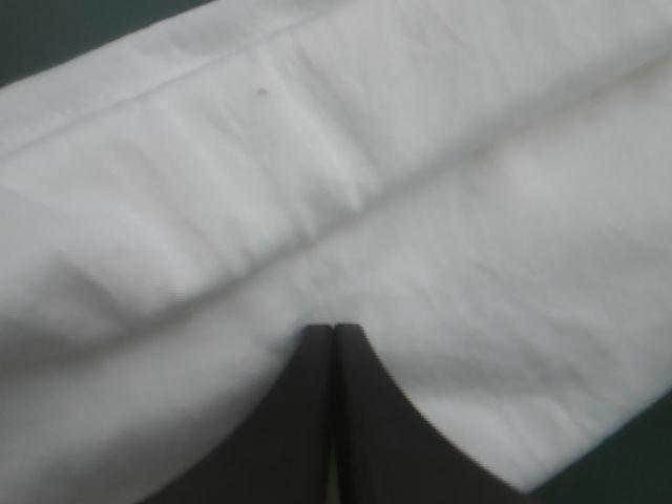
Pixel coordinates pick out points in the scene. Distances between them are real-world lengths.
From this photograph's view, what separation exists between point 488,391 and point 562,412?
2.1 centimetres

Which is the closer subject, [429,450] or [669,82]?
[429,450]

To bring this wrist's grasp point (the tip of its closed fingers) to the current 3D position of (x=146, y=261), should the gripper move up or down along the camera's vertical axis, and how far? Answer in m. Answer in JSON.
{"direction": "up", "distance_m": 0.024}

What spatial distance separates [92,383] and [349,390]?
2.31 inches

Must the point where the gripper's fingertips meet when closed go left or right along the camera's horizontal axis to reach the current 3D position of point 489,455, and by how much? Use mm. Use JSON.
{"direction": "right", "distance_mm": 36}

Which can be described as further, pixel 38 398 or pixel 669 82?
pixel 669 82

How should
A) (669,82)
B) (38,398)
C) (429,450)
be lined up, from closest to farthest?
(429,450), (38,398), (669,82)

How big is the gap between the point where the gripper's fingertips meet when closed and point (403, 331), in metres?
0.02

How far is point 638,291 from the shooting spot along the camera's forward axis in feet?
0.45

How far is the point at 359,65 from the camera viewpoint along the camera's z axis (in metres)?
0.12

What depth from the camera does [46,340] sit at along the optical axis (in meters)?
0.11

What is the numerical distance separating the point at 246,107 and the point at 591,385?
111 millimetres

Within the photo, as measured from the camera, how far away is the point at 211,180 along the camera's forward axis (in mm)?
115

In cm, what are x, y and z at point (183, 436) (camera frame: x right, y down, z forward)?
(-3.2, 4.5, 11.3)

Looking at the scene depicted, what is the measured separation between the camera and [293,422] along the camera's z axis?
3.05 inches

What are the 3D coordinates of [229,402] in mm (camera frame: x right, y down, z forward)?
(-23, 39, 115)

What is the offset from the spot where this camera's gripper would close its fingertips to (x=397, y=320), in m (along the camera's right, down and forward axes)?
(0.014, -0.009, 0.003)

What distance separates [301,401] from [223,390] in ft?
0.12

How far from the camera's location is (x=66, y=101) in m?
0.12

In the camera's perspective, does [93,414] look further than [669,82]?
No

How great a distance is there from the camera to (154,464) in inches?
4.43

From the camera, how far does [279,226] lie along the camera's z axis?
4.61 inches

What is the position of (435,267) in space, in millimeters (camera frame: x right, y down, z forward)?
(25, 10, 127)

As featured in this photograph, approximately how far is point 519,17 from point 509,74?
0.01m

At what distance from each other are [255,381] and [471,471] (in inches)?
2.44

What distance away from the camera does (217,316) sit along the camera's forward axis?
0.12 m

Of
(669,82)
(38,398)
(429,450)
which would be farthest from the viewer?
(669,82)
